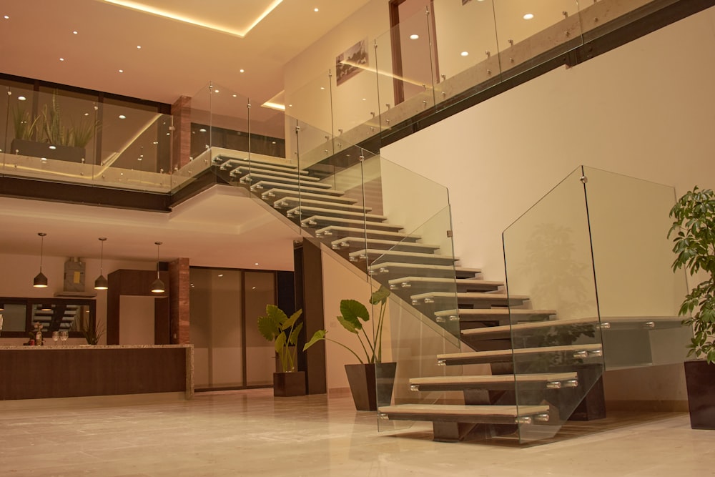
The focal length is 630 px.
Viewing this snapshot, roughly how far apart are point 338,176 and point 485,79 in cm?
213

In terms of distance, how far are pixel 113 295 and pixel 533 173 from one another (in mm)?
10103

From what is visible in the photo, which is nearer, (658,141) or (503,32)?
(658,141)

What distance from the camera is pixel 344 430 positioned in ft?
17.0

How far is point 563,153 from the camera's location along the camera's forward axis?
657 cm

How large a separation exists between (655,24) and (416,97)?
3.32 metres

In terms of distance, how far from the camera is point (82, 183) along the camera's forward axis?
9.95m

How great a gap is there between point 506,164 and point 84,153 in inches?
262

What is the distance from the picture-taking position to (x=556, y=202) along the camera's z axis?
445 cm

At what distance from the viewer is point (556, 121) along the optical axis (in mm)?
6656

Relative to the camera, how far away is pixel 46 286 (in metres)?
12.8

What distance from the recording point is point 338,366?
11.6 meters

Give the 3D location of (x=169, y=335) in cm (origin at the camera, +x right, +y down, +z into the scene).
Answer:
(-409, 211, 1361)

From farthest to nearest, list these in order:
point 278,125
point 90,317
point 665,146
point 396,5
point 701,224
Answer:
1. point 90,317
2. point 396,5
3. point 278,125
4. point 665,146
5. point 701,224

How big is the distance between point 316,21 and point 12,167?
227 inches

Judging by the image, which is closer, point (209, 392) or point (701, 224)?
point (701, 224)

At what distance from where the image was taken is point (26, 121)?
9289 mm

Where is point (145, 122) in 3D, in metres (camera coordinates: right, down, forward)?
(-3.55, -1.94, 10.49)

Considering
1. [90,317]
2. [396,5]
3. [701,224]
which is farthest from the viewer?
[90,317]

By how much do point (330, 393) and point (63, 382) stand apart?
14.9ft

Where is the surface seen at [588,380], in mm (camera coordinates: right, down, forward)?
(1507, 925, 4098)

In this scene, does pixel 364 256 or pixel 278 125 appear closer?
pixel 364 256

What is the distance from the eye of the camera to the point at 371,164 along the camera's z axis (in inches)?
273
